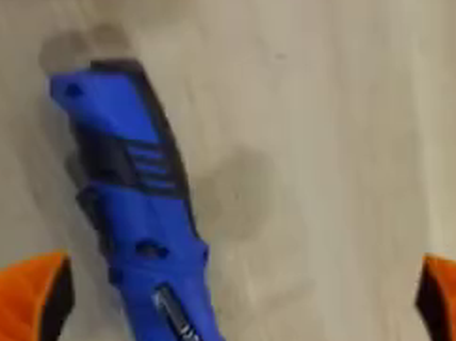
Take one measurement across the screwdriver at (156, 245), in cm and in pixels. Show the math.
True span ~ 4.8 cm
Opposite edges: (107, 260), (198, 233)
Span in the image = sqrt((198 - 107)**2 + (260 - 233)**2) = 95 px
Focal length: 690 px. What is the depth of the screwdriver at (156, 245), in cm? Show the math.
Distance = focal length * true span / span in the image = 690 * 4.8 / 95 = 34.9 cm
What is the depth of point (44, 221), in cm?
35.8
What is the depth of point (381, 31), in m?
0.403
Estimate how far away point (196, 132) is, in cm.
37.6
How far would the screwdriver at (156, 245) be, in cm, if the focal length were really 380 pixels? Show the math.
Distance = focal length * true span / span in the image = 380 * 4.8 / 95 = 19.2 cm
